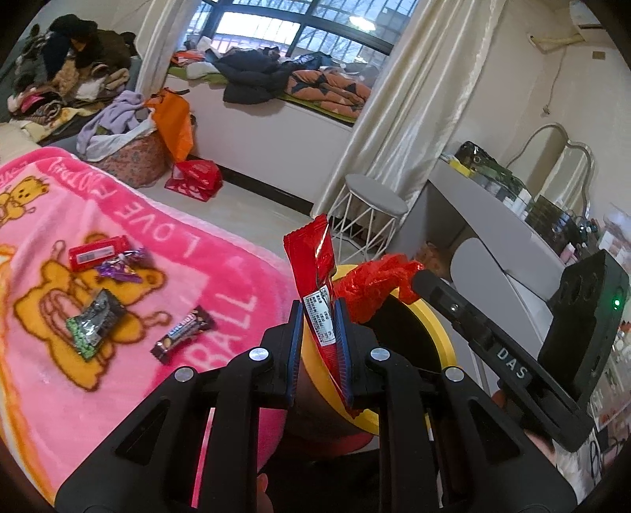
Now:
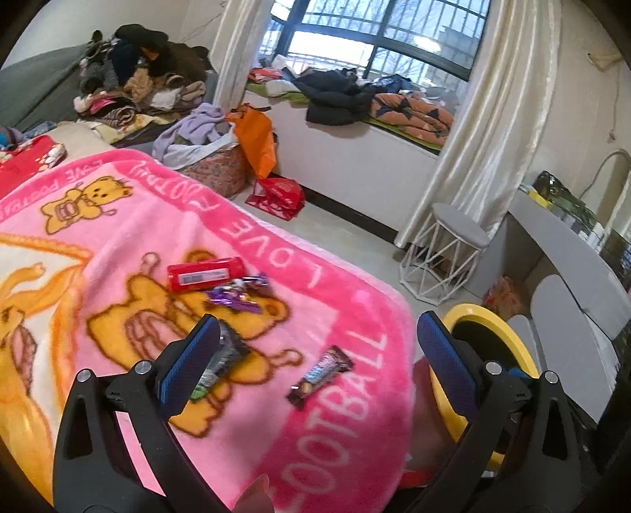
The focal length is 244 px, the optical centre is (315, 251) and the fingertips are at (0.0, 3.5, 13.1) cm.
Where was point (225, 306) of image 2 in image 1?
[110, 278]
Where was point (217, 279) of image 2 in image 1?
[105, 256]
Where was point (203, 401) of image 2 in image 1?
[94, 360]
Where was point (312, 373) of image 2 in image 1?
[174, 330]
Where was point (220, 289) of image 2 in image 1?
[106, 263]
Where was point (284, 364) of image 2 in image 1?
[155, 324]
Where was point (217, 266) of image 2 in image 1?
[106, 244]
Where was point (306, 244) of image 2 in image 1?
[190, 219]
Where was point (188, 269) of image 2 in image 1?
[83, 249]
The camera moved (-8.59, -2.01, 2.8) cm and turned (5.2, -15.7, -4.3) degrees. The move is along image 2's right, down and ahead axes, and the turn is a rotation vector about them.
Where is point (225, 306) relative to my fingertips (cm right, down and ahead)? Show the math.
In image 1: (110, 278)
Lens distortion: too large to triangulate
Depth by eye: about 24.8 cm
Right of the camera: about -9.9 cm
Down from the camera: about 6.0 cm
From the fingertips = (right, down, depth) - fingertips = (-9.9, 6.0, 24.8) - (0.0, 3.5, 13.1) = (-9.9, 2.5, 11.7) cm
Between the fingers? no
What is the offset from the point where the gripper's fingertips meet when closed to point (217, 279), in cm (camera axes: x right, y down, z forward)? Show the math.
In image 1: (105, 256)
Lens distortion: too large to triangulate
Depth by eye: about 25.9 cm
Right of the camera: about -11.2 cm
Down from the camera: about 3.2 cm
From the fingertips = (right, down, depth) - fingertips = (-11.2, 3.2, 25.9) - (0.0, 3.5, 13.1) = (-11.2, -0.3, 12.8) cm
Between the fingers? no
